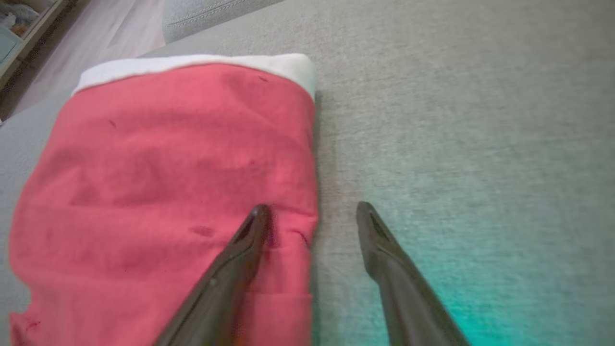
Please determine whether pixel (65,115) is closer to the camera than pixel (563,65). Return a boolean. false
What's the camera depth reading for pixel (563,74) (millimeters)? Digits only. 94
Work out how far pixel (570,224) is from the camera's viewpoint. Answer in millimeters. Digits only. 75
